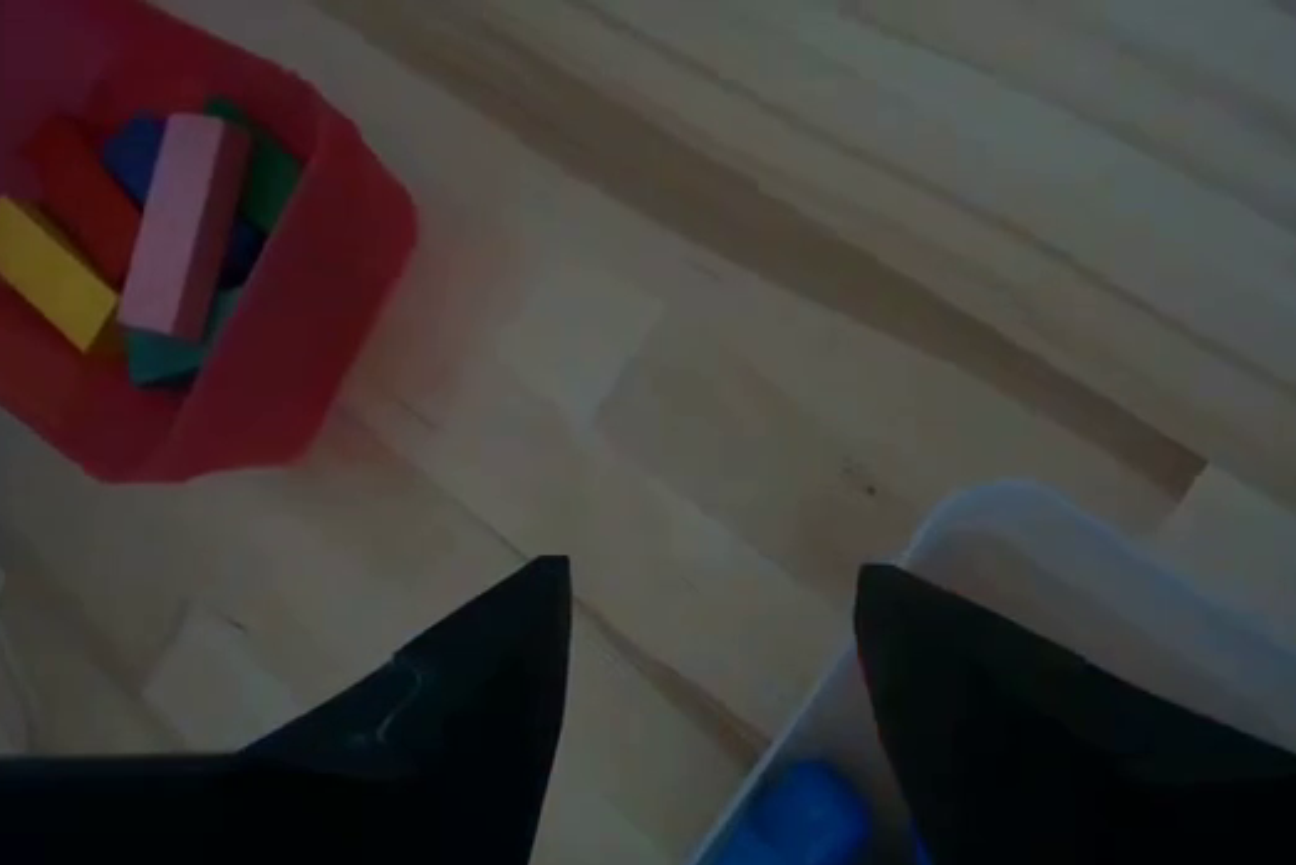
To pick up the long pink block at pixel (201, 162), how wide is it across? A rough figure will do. approximately 27 millimeters
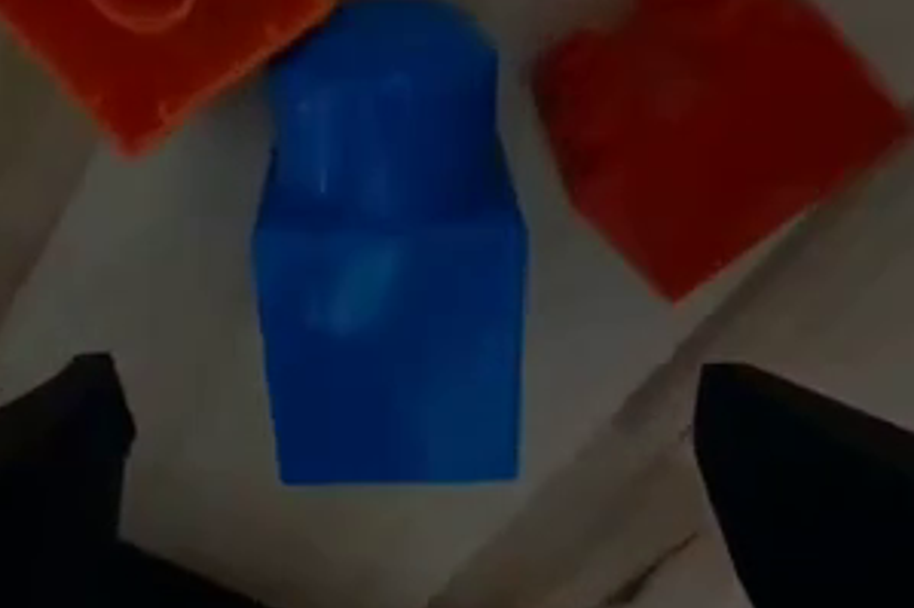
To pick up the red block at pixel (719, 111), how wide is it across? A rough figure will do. approximately 32 millimeters
